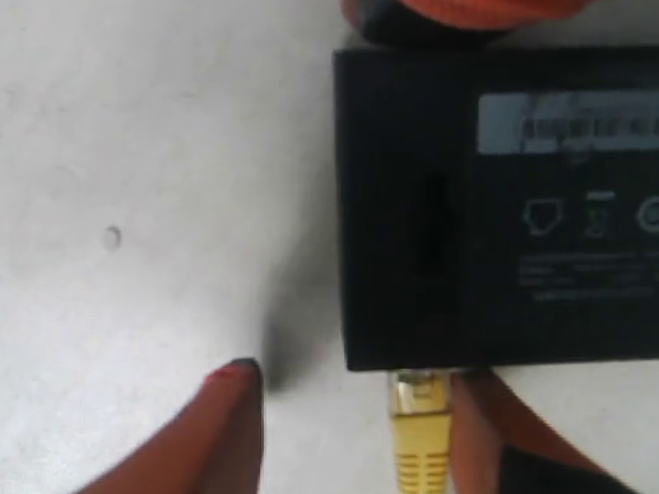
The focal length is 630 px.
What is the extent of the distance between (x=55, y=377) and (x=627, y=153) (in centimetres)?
11.4

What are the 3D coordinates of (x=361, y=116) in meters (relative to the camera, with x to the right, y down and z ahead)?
(0.005, -0.020, 0.093)

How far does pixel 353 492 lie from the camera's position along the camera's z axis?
0.138 m

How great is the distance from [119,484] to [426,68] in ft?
0.225

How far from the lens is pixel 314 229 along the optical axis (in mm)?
122

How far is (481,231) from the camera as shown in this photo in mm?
98

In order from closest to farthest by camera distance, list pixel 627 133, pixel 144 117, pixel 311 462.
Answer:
pixel 627 133 → pixel 144 117 → pixel 311 462

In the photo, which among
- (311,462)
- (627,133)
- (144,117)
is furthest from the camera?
(311,462)

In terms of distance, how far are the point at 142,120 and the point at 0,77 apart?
0.025 meters

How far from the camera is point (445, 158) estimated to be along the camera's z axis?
0.311 feet

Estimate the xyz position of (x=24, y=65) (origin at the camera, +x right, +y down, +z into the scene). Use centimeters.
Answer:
(-5.3, -3.2, 11.3)

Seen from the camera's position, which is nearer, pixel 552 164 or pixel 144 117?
pixel 552 164

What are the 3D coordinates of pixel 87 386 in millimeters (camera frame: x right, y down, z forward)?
(-49, 28, 131)

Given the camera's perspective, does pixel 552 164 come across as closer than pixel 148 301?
Yes

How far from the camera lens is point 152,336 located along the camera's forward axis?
128mm

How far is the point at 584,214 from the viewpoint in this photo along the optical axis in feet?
0.319

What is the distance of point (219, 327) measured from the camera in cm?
12.8

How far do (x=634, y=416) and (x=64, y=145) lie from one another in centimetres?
12.8

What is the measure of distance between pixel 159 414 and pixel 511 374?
7.4 cm

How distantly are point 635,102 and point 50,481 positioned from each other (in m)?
0.134

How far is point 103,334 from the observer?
0.418 ft

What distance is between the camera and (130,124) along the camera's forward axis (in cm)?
11.6

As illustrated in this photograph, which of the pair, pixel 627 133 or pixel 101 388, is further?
pixel 101 388
